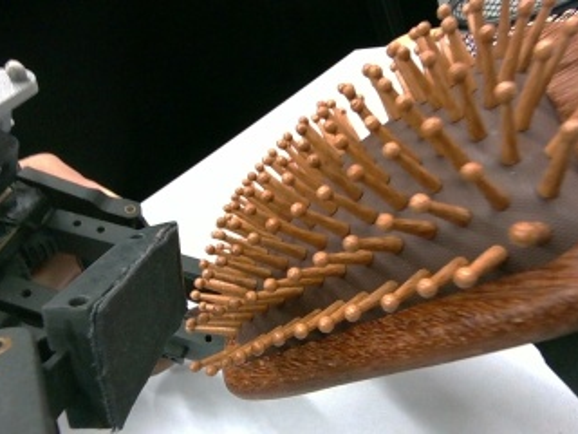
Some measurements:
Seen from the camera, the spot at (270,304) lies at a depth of 108mm.
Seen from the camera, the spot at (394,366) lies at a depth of 81mm.
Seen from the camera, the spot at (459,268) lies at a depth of 71mm.
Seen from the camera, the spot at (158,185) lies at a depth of 1348mm.
